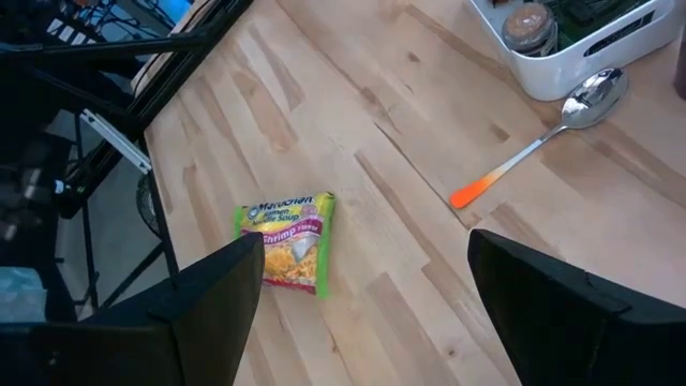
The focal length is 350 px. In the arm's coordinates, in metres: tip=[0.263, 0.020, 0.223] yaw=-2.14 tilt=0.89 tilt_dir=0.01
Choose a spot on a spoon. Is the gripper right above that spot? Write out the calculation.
Spoon: pixel (592, 101)
Going straight down, the gripper lands at: (512, 292)
Gap right in the picture ≈ 0.085 m
Gap up in the picture ≈ 0.145 m
Picture right, in the arm's axes = (cos(yaw), sin(yaw)) = (cos(-2.14), sin(-2.14)) = (-0.539, -0.842)
Picture up, in the arm's axes = (-sin(yaw), cos(yaw)) = (0.842, -0.539)
Move = gap right × picture right + gap up × picture up = 0.085 × (-0.539, -0.842) + 0.145 × (0.842, -0.539) = (0.076, -0.150) m
New position = tip + move = (0.263, 0.020) + (0.076, -0.150) = (0.339, -0.130) m
Distance to move = √(0.076² + (-0.150)²) = 0.168 m
Lined up (within 0.02 m)? 0.168 ≥ 0.02, so no
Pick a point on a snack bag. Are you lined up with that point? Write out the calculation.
Snack bag: pixel (292, 220)
Going straight down, the gripper lands at: (512, 292)
Gap right in the picture ≈ -0.202 m
Gap up in the picture ≈ 0.082 m
Picture right, in the arm's axes = (cos(yaw), sin(yaw)) = (cos(-2.14), sin(-2.14)) = (-0.539, -0.842)
Picture up, in the arm's axes = (-sin(yaw), cos(yaw)) = (0.842, -0.539)
Move = gap right × picture right + gap up × picture up = -0.202 × (-0.539, -0.842) + 0.082 × (0.842, -0.539) = (0.178, 0.126) m
New position = tip + move = (0.263, 0.020) + (0.178, 0.126) = (0.441, 0.146) m
Distance to move = √(0.178² + 0.126²) = 0.218 m
Lined up (within 0.02 m)? 0.218 ≥ 0.02, so no
